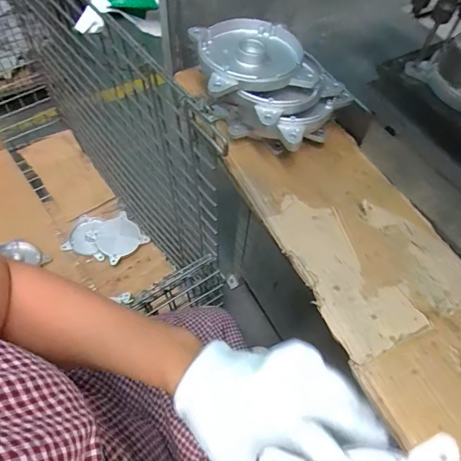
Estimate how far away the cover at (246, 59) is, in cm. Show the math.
Endpoints: (197, 53), (304, 53)
Real span ≈ 14.6 cm
Span in the image = 304 − 197 = 107 px
Focal length ≈ 380 px
Depth = focal length × real span / span in the image = 380 × 14.6 / 107 = 51.9 cm
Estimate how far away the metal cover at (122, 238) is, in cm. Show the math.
Endpoints: (99, 251), (137, 225)
Real span ≈ 14.7 cm
Span in the image = √((137 − 99)² + (251 − 225)²) = 46 px
Depth = focal length × real span / span in the image = 380 × 14.7 / 46 = 121.4 cm
